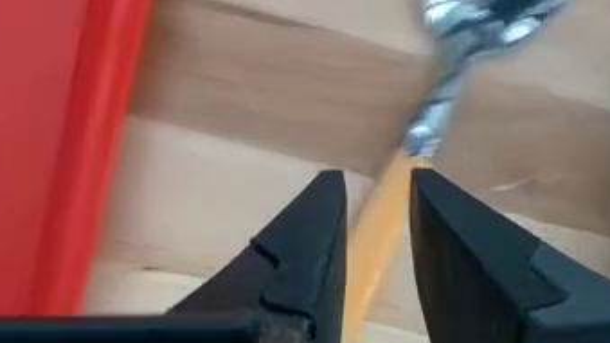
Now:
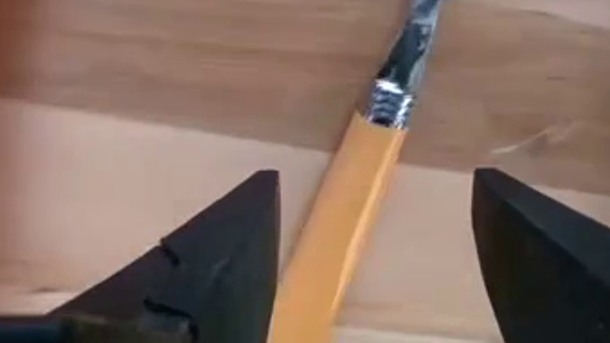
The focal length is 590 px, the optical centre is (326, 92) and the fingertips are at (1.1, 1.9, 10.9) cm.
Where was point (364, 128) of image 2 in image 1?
[401, 161]
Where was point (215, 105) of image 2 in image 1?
[293, 135]
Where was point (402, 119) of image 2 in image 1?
[430, 157]
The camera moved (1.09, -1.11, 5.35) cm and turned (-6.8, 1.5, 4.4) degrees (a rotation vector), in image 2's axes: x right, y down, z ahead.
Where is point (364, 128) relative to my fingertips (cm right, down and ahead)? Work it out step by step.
Match in image 1: (401, 161)
Lens distortion: small
Corrected for the turn = (401, 161) rotated by (6.8, -1.5, -4.4) degrees = (387, 85)
Shift in y = 85 − 128 = -43 px
Pixels from centre = 85 − 92 = -7 px
Depth = (focal length × move down − pixels from centre × move ahead) ÷ shift = (590 × (-1.11) − (-7) × 5.35) ÷ (-43) = (-654.9 − (-37.45)) ÷ (-43) = -617.45 ÷ (-43) = 14.4 cm
Right of the camera = (x − centre x) × depth ÷ focal length = (364 − 326) × 14.4 ÷ 590 = 0.9 cm
Down from the camera = (y − centre y) × depth ÷ focal length = (128 − 92) × 14.4 ÷ 590 = 0.9 cm
Offset = (right, down, depth) − fingertips = (0.9, 0.9, 14.4) − (1.1, 1.9, 10.9) = (-0.2, -1.0, 3.5) cm
If I closed now, would that point be between the fingertips? no
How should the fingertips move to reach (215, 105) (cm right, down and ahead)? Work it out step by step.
Match in image 1: (293, 135)
Lens distortion: small
Corrected for the turn = (293, 135) rotated by (6.8, -1.5, -4.4) degrees = (278, 68)
Shift in x = 278 − 215 = 63 px
Pixels from centre = 278 − 326 = -48 px
Depth = (focal length × move right − pixels from centre × move ahead) ÷ shift = (590 × 1.09 − (-48) × 5.35) ÷ 63 = (643.1 − (-256.8)) ÷ 63 = 899.9 ÷ 63 = 14.3 cm
Right of the camera = (x − centre x) × depth ÷ focal length = (215 − 326) × 14.3 ÷ 590 = -2.7 cm
Down from the camera = (y − centre y) × depth ÷ focal length = (105 − 92) × 14.3 ÷ 590 = 0.3 cm
Offset = (right, down, depth) − fingertips = (-2.7, 0.3, 14.3) − (1.1, 1.9, 10.9) = (-3.8, -1.6, 3.4) cm
If I closed now, would that point be between the fingertips? no
